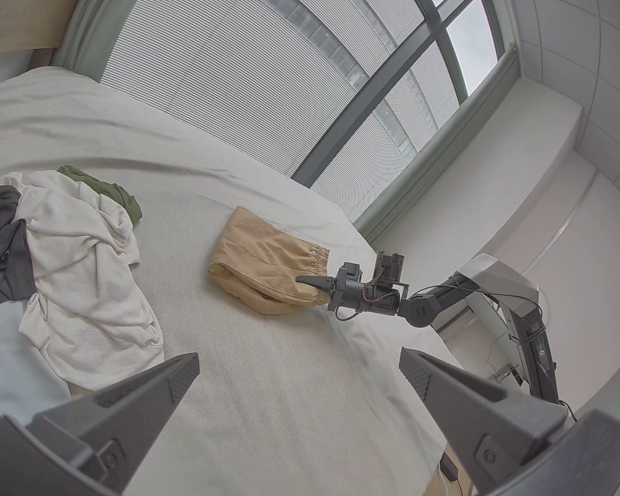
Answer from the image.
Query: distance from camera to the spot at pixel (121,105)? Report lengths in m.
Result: 0.496 metres
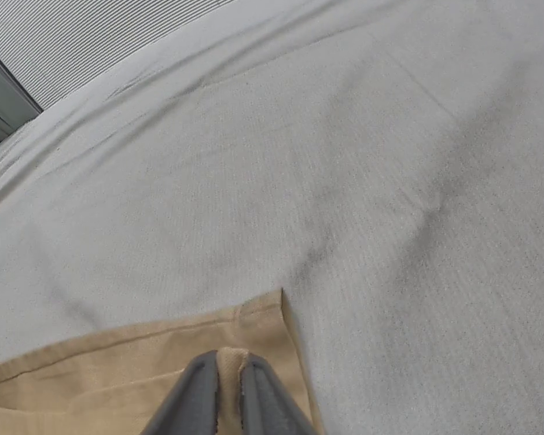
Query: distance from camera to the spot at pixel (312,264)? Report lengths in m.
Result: 0.153 metres
